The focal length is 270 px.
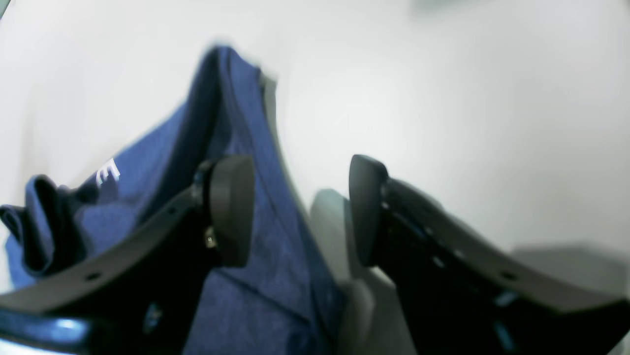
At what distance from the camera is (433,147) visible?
0.465 feet

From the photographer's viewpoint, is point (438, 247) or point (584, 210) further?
point (584, 210)

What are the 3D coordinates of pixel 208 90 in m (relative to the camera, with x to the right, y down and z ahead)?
(-0.071, -0.058, 0.179)

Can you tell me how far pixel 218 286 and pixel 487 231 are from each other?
6.14 inches

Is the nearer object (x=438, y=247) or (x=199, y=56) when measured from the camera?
(x=438, y=247)

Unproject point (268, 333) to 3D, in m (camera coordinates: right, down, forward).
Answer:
(-0.027, 0.090, 0.156)

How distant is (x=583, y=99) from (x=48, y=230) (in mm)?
378

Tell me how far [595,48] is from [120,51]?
37.3 centimetres

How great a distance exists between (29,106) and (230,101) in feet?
1.317

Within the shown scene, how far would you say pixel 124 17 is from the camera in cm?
27.9

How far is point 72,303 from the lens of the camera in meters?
0.044

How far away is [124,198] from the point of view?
22.9 cm

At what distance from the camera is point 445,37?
14.5 cm

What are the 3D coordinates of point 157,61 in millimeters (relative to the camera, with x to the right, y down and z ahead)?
(-147, -108, 250)

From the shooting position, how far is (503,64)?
13.2cm

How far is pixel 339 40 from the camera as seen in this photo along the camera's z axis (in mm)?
172

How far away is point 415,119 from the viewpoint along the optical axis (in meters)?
0.147

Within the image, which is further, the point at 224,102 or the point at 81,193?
the point at 81,193

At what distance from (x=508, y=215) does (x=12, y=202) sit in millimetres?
577

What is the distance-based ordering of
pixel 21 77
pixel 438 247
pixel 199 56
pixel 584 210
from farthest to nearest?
pixel 21 77
pixel 199 56
pixel 584 210
pixel 438 247

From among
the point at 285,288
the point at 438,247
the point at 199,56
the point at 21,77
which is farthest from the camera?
the point at 21,77

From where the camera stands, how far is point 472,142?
134mm

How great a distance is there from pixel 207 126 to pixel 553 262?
0.668ft
